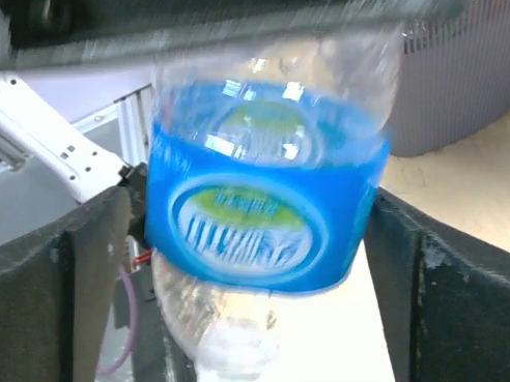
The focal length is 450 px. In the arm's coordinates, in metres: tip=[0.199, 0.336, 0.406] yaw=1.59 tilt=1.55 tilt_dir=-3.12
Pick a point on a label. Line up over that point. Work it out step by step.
Label: pixel (259, 211)
Going straight down, the gripper lands at: (243, 193)
Gap right in the picture ≈ 0.016 m
Gap up in the picture ≈ -0.028 m
Picture right, in the arm's axes = (cos(yaw), sin(yaw)) = (cos(1.59), sin(1.59)) = (-0.019, 1.000)
Picture up, in the arm's axes = (-sin(yaw), cos(yaw)) = (-1.000, -0.019)
Move = gap right * picture right + gap up * picture up = 0.016 * (-0.019, 1.000) + (-0.028) * (-1.000, -0.019) = (0.028, 0.017) m
Goal = tip + move = (0.199, 0.336) + (0.028, 0.017) = (0.227, 0.353) m
Distance to move = sqrt(0.028^2 + 0.017^2) = 0.033 m
Lined up to begin with (within 0.02 m)? 0.033 >= 0.02, so no
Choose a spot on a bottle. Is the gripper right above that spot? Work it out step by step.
Bottle: pixel (271, 144)
Going straight down, the gripper lands at: (243, 193)
Gap right in the picture ≈ 0.024 m
Gap up in the picture ≈ -0.019 m (as if seen from straight overhead; perspective puts the point's pixel above the landing spot)
Picture right, in the arm's axes = (cos(yaw), sin(yaw)) = (cos(1.59), sin(1.59)) = (-0.019, 1.000)
Picture up, in the arm's axes = (-sin(yaw), cos(yaw)) = (-1.000, -0.019)
Move = gap right * picture right + gap up * picture up = 0.024 * (-0.019, 1.000) + (-0.019) * (-1.000, -0.019) = (0.019, 0.024) m
Goal = tip + move = (0.199, 0.336) + (0.019, 0.024) = (0.218, 0.360) m
Distance to move = sqrt(0.019^2 + 0.024^2) = 0.031 m
Lined up (within 0.02 m)? 0.031 >= 0.02, so no
